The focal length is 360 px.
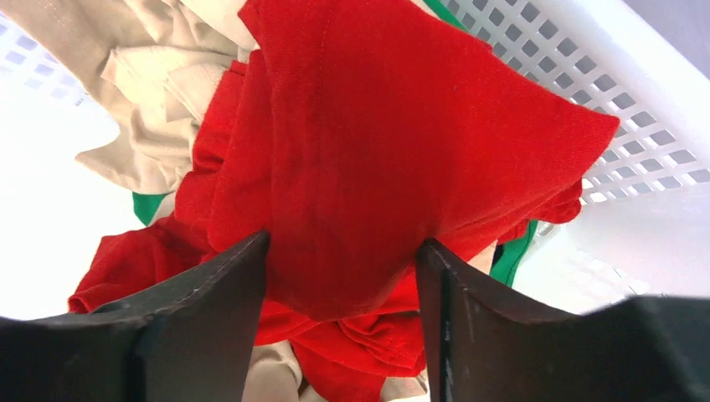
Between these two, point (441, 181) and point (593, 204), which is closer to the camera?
point (441, 181)

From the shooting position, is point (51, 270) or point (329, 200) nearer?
point (329, 200)

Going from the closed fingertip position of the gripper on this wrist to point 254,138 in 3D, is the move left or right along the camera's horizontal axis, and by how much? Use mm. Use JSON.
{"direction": "left", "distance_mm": 31}

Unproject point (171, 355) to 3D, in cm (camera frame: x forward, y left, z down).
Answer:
(7.3, 3.7, 3.2)

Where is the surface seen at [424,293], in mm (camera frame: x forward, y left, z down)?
(122, -25, 32)

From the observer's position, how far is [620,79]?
147mm

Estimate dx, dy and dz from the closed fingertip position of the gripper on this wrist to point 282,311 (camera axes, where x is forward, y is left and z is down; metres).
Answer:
(0.007, 0.024, 0.031)

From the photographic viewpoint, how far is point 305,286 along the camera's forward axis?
134 mm

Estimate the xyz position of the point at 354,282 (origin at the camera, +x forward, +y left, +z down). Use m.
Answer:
(0.132, -0.001, 0.031)

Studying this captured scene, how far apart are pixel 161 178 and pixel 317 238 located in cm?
14.4

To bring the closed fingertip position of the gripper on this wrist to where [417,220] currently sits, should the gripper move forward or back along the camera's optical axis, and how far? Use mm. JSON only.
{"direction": "back", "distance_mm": 23}

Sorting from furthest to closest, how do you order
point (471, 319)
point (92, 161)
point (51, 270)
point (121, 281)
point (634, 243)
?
point (51, 270) > point (92, 161) > point (634, 243) > point (121, 281) > point (471, 319)

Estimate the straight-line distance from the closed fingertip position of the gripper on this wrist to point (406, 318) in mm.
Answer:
81

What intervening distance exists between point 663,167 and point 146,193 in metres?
0.277

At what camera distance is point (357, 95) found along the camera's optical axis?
11.8cm

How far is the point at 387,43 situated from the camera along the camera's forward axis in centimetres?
11.5

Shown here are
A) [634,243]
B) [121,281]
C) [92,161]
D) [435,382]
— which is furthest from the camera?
[92,161]

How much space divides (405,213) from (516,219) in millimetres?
60

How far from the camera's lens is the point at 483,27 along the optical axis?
0.587 ft

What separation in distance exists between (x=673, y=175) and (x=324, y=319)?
0.542 ft

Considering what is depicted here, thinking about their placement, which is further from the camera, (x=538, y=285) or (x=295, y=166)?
(x=538, y=285)

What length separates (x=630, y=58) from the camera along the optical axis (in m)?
0.138

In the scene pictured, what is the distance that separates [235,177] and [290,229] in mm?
31

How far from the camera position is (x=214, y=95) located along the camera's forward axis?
16.0 cm

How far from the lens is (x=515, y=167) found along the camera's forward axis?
0.123m

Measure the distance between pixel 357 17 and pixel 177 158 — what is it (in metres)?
0.150

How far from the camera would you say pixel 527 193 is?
126mm
